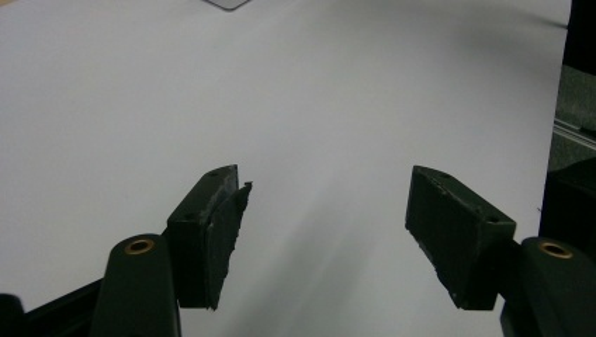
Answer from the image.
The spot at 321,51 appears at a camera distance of 30 centimetres.
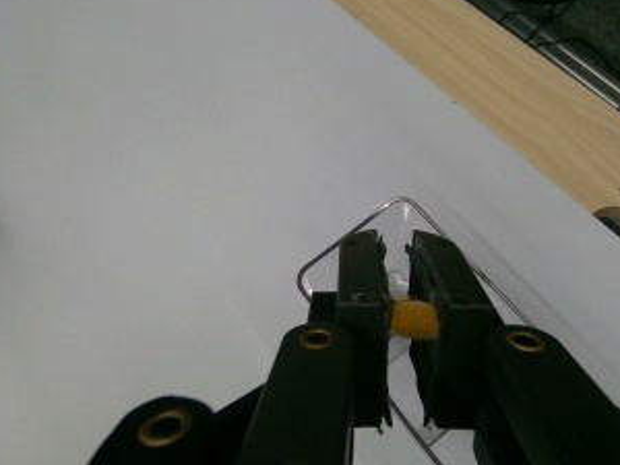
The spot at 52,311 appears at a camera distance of 31 centimetres.
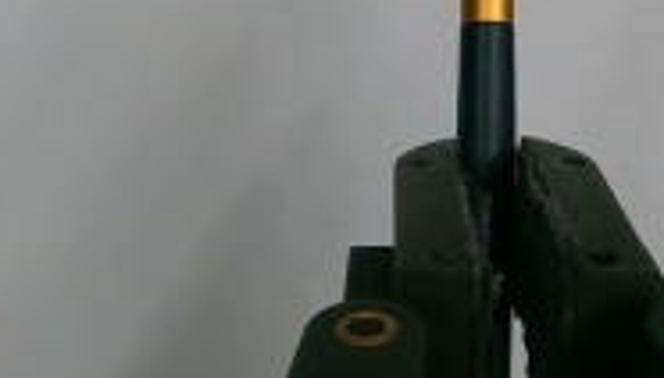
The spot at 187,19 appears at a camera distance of 21 centimetres.
